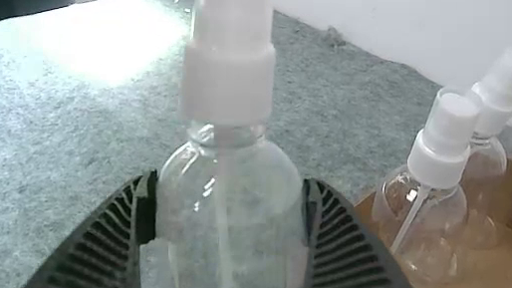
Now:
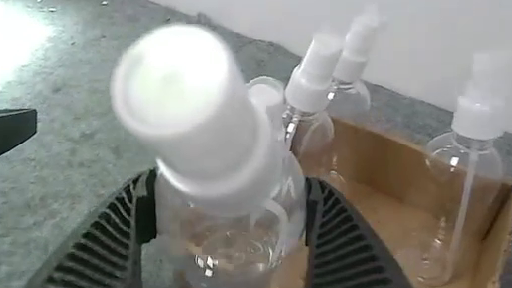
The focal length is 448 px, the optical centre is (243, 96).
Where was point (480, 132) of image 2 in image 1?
out of view
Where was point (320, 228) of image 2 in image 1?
on the gripper
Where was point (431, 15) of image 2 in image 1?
out of view
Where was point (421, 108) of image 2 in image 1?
out of view
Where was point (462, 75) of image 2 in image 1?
out of view
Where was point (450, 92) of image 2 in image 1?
out of view
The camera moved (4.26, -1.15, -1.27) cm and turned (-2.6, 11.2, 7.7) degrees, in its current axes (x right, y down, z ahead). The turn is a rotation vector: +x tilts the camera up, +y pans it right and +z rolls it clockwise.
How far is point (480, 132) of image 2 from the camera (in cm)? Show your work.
In image 1: out of view, so can't triangulate
Depth: about 27.0 cm
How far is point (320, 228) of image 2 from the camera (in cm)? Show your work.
In image 1: it moves with the camera, so can't triangulate
Depth: about 10.6 cm
